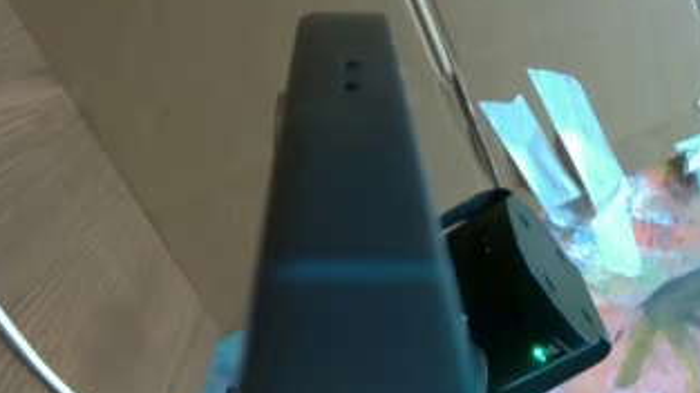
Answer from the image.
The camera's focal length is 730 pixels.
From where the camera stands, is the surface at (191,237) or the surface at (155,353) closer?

The surface at (155,353)

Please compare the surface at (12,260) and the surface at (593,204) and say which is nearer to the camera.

The surface at (12,260)

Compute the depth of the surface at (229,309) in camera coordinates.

1040 mm

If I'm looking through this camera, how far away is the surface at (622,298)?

1035 mm

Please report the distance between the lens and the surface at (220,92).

919 mm

